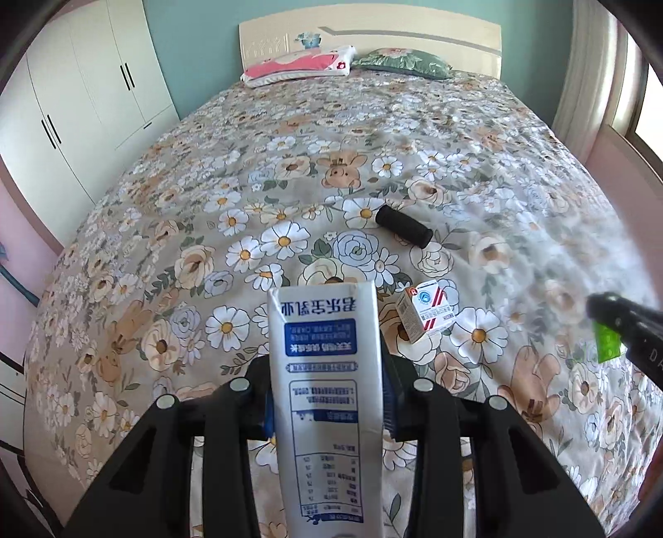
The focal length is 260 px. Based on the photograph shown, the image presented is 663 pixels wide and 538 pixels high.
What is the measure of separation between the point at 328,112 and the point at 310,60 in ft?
2.260

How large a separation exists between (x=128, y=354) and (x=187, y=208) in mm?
327

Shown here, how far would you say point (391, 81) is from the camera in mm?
928

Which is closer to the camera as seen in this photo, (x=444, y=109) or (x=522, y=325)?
(x=522, y=325)

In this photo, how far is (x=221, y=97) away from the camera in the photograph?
3.579 ft

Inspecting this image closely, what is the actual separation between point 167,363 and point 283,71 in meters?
1.444

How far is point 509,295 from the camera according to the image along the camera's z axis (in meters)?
0.300

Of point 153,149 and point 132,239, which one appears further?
point 153,149

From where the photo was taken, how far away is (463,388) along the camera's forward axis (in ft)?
0.794

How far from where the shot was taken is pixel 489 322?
0.931ft

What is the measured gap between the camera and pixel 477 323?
0.286 meters

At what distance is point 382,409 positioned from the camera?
7.1 centimetres

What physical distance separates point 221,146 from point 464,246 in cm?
72.3

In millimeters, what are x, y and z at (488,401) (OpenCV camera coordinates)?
(51, 42, 65)

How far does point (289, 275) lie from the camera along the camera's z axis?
34.5 centimetres

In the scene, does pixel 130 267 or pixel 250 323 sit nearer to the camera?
pixel 250 323

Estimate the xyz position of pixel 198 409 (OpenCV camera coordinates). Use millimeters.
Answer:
(-45, 44, 66)

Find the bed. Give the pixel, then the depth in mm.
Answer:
(414, 123), 618 mm
